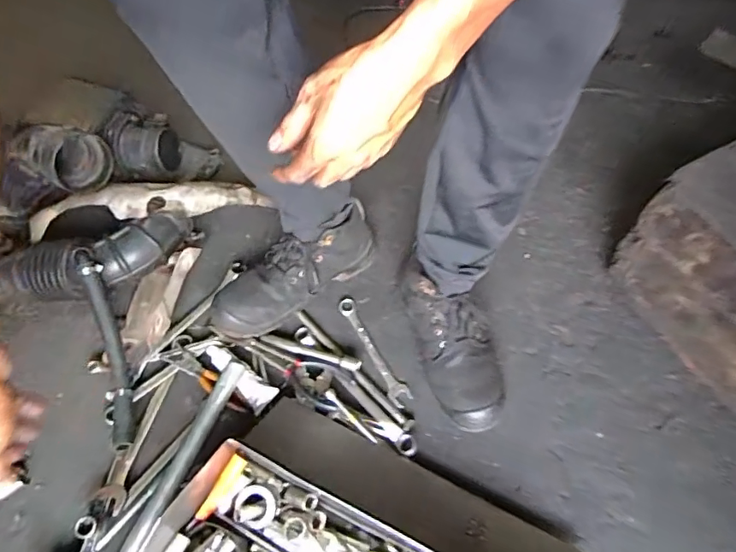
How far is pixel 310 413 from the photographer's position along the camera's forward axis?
77.5 cm

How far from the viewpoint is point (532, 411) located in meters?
0.737

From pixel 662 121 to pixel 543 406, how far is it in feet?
1.991

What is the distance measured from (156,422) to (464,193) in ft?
1.768

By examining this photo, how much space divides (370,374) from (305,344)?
11.9 centimetres

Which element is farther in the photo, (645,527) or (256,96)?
(645,527)

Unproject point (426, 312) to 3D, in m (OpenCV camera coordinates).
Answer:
(0.091, 0.056, 0.741)

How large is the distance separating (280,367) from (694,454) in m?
0.658

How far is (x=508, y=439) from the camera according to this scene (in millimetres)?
719

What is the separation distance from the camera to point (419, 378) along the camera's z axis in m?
0.748

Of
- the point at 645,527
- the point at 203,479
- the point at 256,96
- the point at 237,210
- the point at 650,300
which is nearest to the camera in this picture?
the point at 256,96

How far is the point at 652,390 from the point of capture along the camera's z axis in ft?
2.422

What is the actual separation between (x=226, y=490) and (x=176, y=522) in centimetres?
6.4

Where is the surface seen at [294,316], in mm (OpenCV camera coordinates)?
(-119, 67, 814)

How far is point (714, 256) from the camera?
615 millimetres

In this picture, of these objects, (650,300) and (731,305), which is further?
(650,300)

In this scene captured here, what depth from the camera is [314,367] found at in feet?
2.429

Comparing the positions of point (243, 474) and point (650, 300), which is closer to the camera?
point (243, 474)

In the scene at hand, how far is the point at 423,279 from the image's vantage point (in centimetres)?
67.2

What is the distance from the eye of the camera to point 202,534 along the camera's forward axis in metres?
0.592

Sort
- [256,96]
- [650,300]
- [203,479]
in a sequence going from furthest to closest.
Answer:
1. [650,300]
2. [203,479]
3. [256,96]

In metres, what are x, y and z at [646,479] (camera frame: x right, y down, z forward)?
(0.431, 0.315, 0.716)

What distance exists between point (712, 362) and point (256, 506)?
2.214 feet
